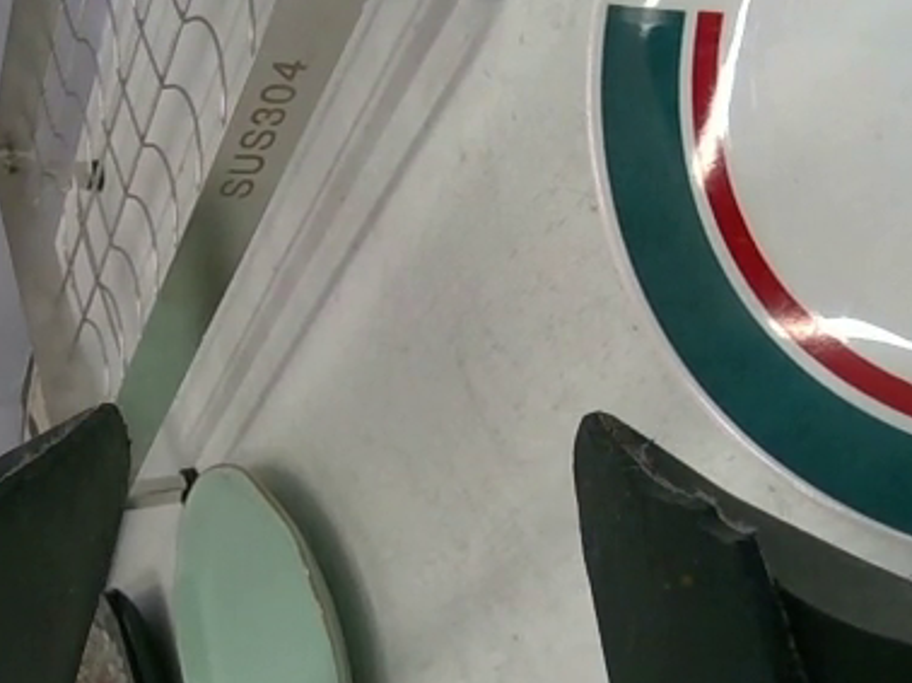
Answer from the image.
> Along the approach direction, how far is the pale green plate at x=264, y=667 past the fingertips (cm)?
About 9 centimetres along the axis.
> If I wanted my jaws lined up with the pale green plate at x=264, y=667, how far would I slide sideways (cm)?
My estimate is 6 centimetres left.
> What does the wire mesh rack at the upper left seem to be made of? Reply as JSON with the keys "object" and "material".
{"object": "wire mesh rack", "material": "metal"}
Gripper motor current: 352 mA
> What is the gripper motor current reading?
352 mA
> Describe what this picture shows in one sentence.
Two dark gripper fingers reach over a pale surface, with a white plate that has a green and red rim pattern on the right, a pale green rounded object at the lower left, and a metal rack with wire mesh at the upper left.
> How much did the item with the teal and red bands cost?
Can't tell from the photo.
